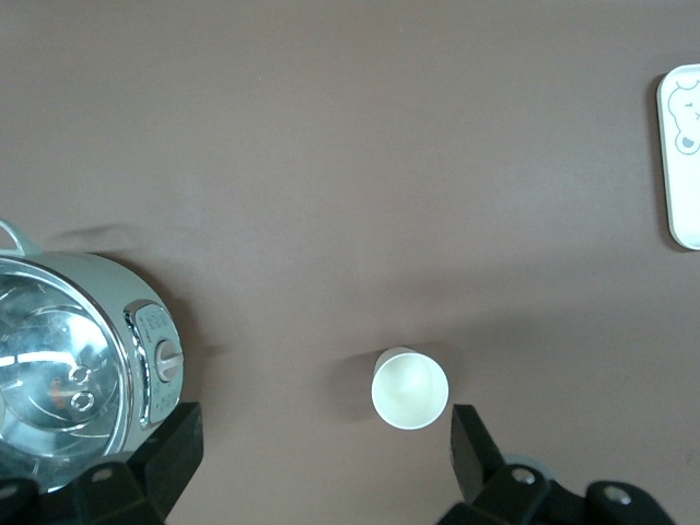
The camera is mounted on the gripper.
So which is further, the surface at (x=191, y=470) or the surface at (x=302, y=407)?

the surface at (x=302, y=407)

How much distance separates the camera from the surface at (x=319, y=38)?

49.7cm

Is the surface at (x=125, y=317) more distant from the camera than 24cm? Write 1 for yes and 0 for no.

1

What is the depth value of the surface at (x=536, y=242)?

50.9cm

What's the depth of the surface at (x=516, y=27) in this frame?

50.7cm

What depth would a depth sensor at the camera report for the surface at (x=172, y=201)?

49.1cm

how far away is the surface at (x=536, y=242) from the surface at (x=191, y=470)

46.9cm

